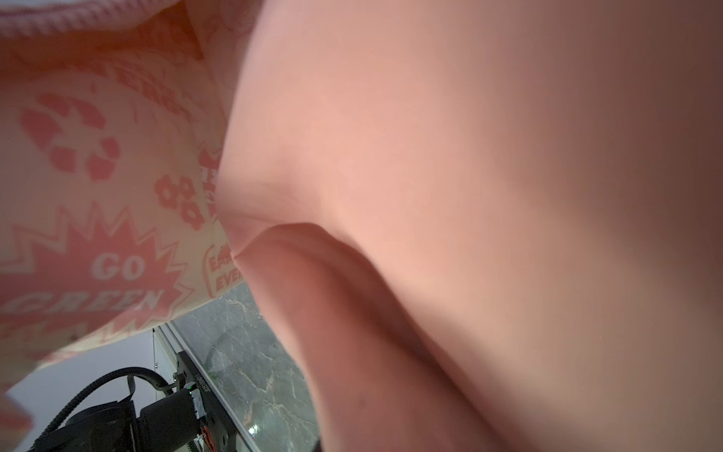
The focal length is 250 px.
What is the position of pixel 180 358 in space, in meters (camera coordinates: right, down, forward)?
(-0.296, 0.211, 0.408)

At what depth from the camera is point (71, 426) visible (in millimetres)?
279

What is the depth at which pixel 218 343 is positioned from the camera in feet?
1.047

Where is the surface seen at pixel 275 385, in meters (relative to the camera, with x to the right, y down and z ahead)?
(-0.082, 0.143, 0.232)

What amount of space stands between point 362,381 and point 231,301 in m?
0.261

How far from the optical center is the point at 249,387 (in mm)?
269

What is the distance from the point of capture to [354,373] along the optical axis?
0.077 m

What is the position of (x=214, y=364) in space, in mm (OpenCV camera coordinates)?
(-199, 180, 334)

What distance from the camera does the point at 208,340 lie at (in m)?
0.342

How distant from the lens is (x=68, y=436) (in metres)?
0.272

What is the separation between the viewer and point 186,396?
34.7 cm

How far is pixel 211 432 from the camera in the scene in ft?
1.071

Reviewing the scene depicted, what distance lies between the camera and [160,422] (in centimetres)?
31.7
